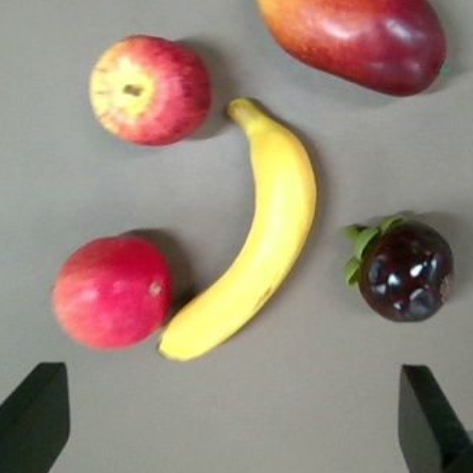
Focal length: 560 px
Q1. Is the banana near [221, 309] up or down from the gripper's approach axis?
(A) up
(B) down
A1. B

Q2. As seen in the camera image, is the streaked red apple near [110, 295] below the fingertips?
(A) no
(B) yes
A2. A

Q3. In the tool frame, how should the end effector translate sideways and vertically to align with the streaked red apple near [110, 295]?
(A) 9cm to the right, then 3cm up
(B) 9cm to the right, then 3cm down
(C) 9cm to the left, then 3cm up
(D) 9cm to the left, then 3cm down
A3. D

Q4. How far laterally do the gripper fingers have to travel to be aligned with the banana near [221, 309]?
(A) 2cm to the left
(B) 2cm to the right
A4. A

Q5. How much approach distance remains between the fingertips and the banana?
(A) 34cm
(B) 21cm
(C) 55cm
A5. B

